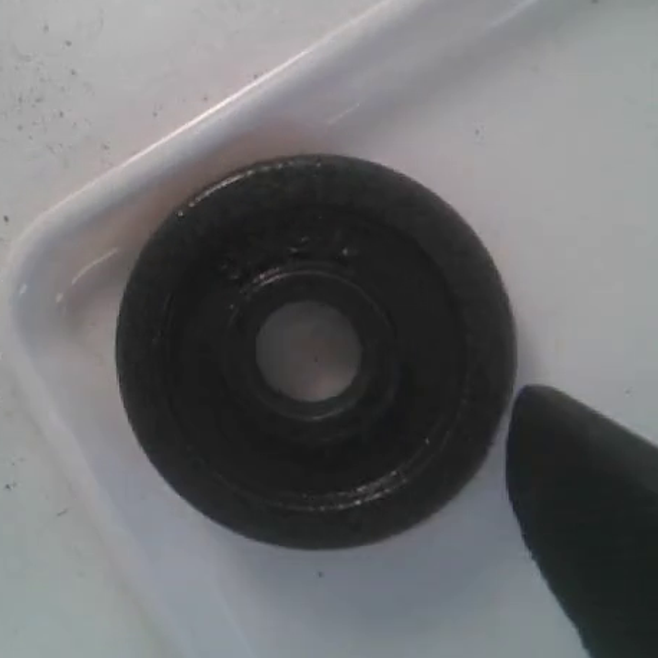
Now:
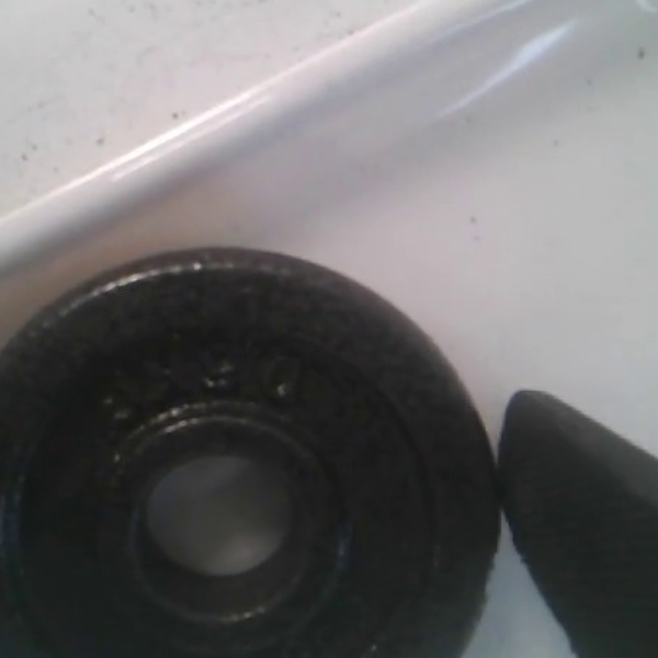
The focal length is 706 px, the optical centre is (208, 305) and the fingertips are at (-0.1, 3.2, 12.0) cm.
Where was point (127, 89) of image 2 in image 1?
[221, 61]
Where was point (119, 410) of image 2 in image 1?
[232, 273]
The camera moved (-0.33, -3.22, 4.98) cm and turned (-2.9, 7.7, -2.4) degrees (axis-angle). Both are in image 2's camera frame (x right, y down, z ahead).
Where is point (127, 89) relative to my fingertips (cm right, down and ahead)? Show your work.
In image 1: (221, 61)
Lens distortion: small
Without the rotation = (221, 61) rotated by (2.9, -7.7, 2.4) degrees = (136, 17)
Disparity in y = 17 − 89 = -72 px
Pixels from centre = 17 − 305 = -288 px
Depth = (focal length × move down − pixels from centre × move ahead) ÷ disparity = (706 × (-3.22) − (-288) × 4.98) ÷ (-72) = (-2273.32 − (-1434.24)) ÷ (-72) = -839.08 ÷ (-72) = 11.7 cm
Right of the camera = (x − centre x) × depth ÷ focal length = (127 − 208) × 11.7 ÷ 706 = -1.3 cm
Down from the camera = (y − centre y) × depth ÷ focal length = (89 − 305) × 11.7 ÷ 706 = -3.6 cm
From the fingertips = (right, down, depth) − fingertips = (-1.3, -3.6, 11.7) − (-0.1, 3.2, 12.0) = (-1.2, -6.8, -0.3) cm
Between the fingers? no
